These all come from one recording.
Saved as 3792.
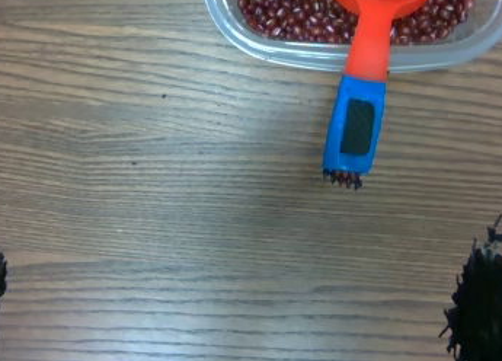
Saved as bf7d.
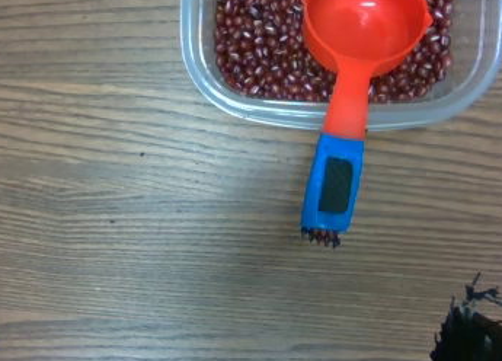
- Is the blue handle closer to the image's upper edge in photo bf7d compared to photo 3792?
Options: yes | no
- no
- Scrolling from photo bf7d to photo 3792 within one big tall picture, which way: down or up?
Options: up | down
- down
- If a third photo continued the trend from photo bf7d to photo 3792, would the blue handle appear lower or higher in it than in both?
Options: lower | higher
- higher
